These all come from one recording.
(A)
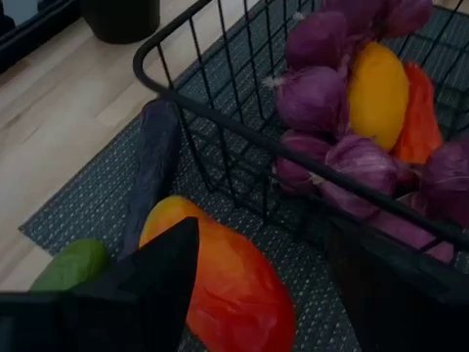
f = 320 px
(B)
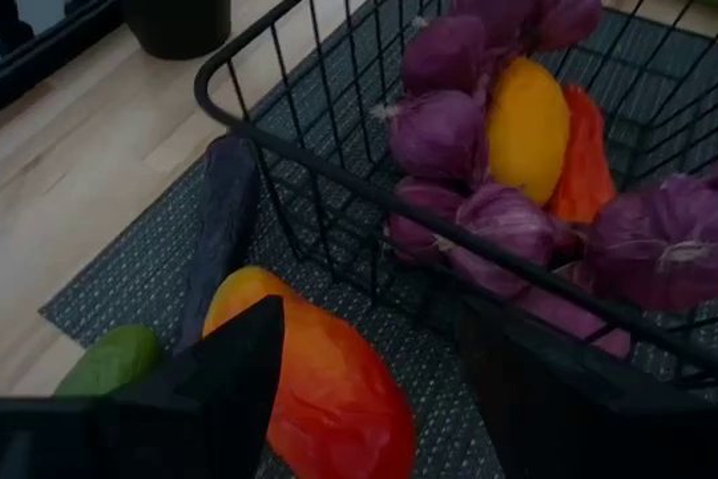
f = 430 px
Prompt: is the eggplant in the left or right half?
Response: left

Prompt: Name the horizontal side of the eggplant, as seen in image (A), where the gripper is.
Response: right

